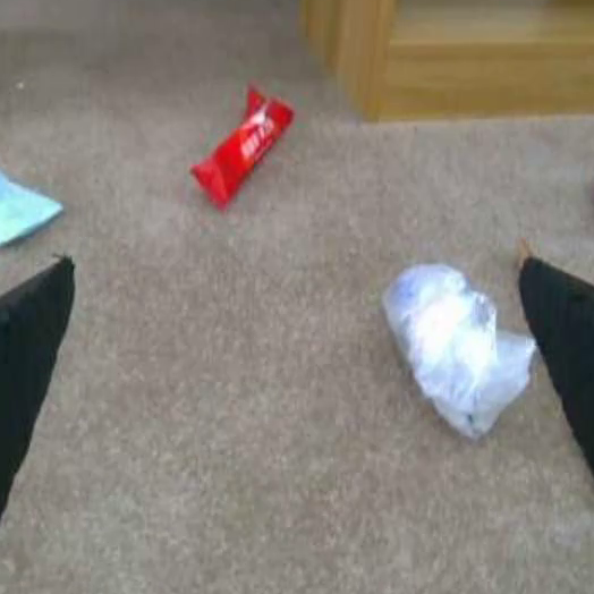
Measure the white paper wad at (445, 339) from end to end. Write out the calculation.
Actual span ≈ 12.7 cm
Edges: (389, 287), (511, 400)
Apparent span = √((511 − 389)² + (400 − 287)²) = 166 px
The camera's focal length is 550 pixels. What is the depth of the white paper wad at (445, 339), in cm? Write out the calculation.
Distance = focal length × actual span ÷ apparent span = 550 × 12.7 ÷ 166 = 42.1 cm
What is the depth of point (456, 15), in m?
0.873
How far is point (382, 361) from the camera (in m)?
0.478
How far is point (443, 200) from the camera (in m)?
0.669
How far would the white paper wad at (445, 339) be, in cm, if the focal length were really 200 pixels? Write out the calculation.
Distance = focal length × actual span ÷ apparent span = 200 × 12.7 ÷ 166 = 15.3 cm
